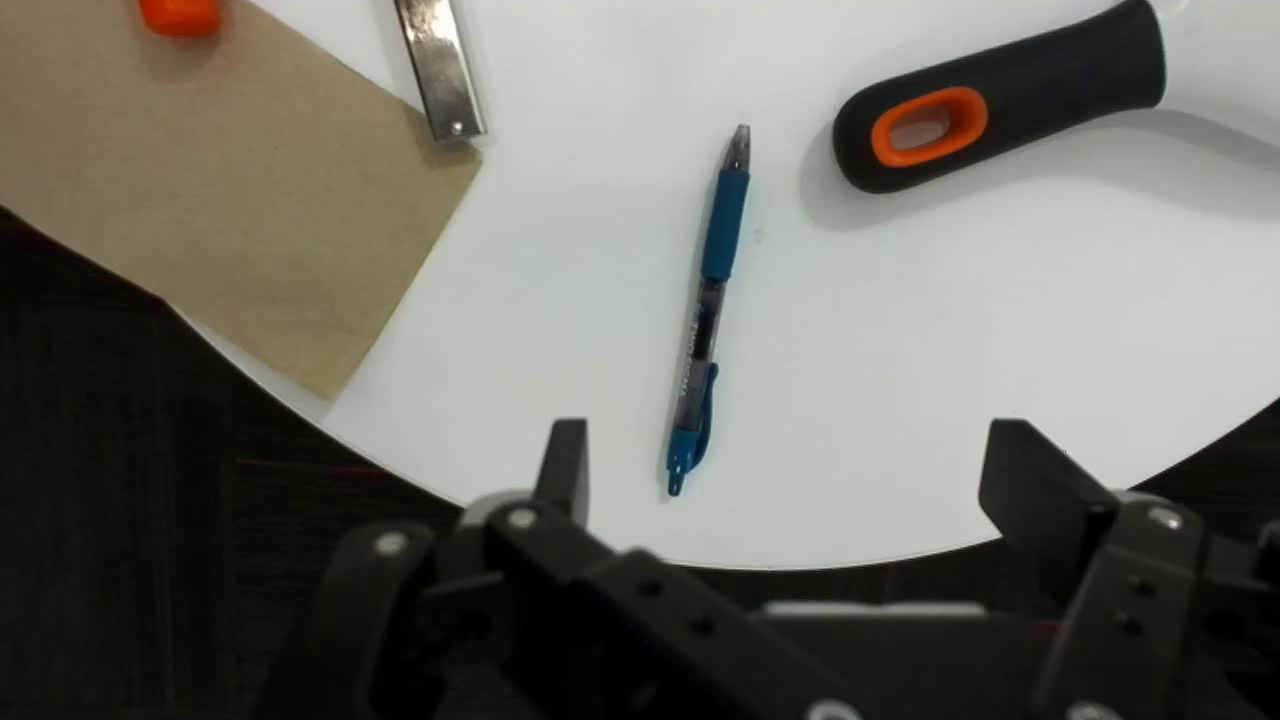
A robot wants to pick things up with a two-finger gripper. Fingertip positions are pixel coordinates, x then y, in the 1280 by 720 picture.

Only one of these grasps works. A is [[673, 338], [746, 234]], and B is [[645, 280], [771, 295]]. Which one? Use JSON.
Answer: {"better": "B", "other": "slips"}

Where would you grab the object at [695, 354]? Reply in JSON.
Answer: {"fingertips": [[659, 287], [755, 303]]}

